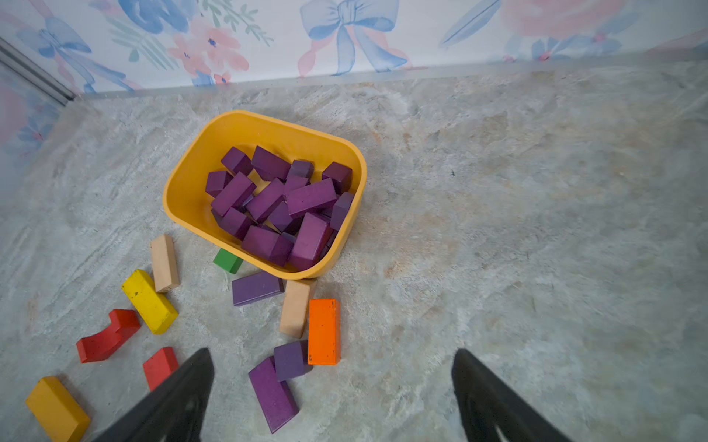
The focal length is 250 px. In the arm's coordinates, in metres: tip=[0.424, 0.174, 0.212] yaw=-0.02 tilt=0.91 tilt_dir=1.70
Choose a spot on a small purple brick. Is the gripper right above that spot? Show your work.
Small purple brick: at (274, 395)
Spot straight below the gripper: (372, 350)
Error right in the image ≈ -0.104 m
Error up in the image ≈ -0.040 m
Image right, in the arm's axes = (cos(yaw), sin(yaw)) = (cos(-0.02), sin(-0.02)) = (1.000, -0.020)
Image up, in the arm's axes = (-sin(yaw), cos(yaw)) = (0.020, 1.000)
Move = error right × image right + error up × image up = -0.104 × (1.000, -0.020) + (-0.040) × (0.020, 1.000) = (-0.105, -0.038) m
Target = tip + move = (0.424, 0.174) + (-0.105, -0.038) = (0.319, 0.136) m
Length of the move = √((-0.105)² + (-0.038)²) = 0.112 m
Lined up (within 0.02 m)? 0.112 ≥ 0.02, so no
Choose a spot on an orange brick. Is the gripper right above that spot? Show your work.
Orange brick: at (325, 353)
Spot straight below the gripper: (372, 350)
Error right in the image ≈ -0.045 m
Error up in the image ≈ -0.003 m
Image right, in the arm's axes = (cos(yaw), sin(yaw)) = (cos(-0.02), sin(-0.02)) = (1.000, -0.020)
Image up, in the arm's axes = (-sin(yaw), cos(yaw)) = (0.020, 1.000)
Move = error right × image right + error up × image up = -0.045 × (1.000, -0.020) + (-0.003) × (0.020, 1.000) = (-0.045, -0.002) m
Target = tip + move = (0.424, 0.174) + (-0.045, -0.002) = (0.379, 0.172) m
Length of the move = √((-0.045)² + (-0.002)²) = 0.045 m
Lined up (within 0.02 m)? 0.045 ≥ 0.02, so no
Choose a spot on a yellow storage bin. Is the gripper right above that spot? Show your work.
Yellow storage bin: at (242, 129)
Spot straight below the gripper: (372, 350)
Error right in the image ≈ -0.167 m
Error up in the image ≈ 0.264 m
Image right, in the arm's axes = (cos(yaw), sin(yaw)) = (cos(-0.02), sin(-0.02)) = (1.000, -0.020)
Image up, in the arm's axes = (-sin(yaw), cos(yaw)) = (0.020, 1.000)
Move = error right × image right + error up × image up = -0.167 × (1.000, -0.020) + 0.264 × (0.020, 1.000) = (-0.162, 0.267) m
Target = tip + move = (0.424, 0.174) + (-0.162, 0.267) = (0.262, 0.441) m
Length of the move = √((-0.162)² + 0.267²) = 0.312 m
Lined up (within 0.02 m)? 0.312 ≥ 0.02, so no
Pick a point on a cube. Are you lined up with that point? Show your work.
Cube: at (337, 171)
Spot straight below the gripper: (372, 350)
Error right in the image ≈ -0.029 m
Error up in the image ≈ 0.182 m
Image right, in the arm's axes = (cos(yaw), sin(yaw)) = (cos(-0.02), sin(-0.02)) = (1.000, -0.020)
Image up, in the arm's axes = (-sin(yaw), cos(yaw)) = (0.020, 1.000)
Move = error right × image right + error up × image up = -0.029 × (1.000, -0.020) + 0.182 × (0.020, 1.000) = (-0.025, 0.183) m
Target = tip + move = (0.424, 0.174) + (-0.025, 0.183) = (0.399, 0.357) m
Length of the move = √((-0.025)² + 0.183²) = 0.185 m
Lined up (within 0.02 m)? 0.185 ≥ 0.02, so no
